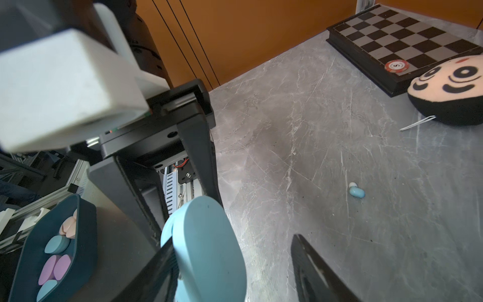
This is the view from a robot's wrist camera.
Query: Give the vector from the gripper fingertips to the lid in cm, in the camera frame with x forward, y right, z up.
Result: [-0.4, -1.3, -0.1]
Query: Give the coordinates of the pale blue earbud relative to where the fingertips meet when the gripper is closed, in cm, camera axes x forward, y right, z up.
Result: [19.4, 20.6, -2.3]
